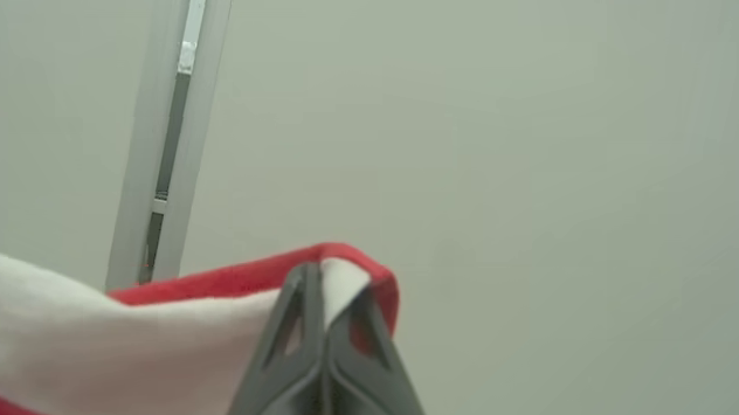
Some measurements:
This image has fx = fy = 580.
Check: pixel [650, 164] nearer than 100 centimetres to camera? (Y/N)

Y

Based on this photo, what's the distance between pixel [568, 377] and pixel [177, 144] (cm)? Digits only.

54.7

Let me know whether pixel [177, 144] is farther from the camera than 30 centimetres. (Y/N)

Y

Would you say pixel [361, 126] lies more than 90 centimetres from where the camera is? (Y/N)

N

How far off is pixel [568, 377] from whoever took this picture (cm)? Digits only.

71.5

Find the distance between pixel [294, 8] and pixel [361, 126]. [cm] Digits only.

16.2

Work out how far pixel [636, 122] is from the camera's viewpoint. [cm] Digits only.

72.9

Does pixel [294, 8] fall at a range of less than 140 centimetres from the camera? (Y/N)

Y

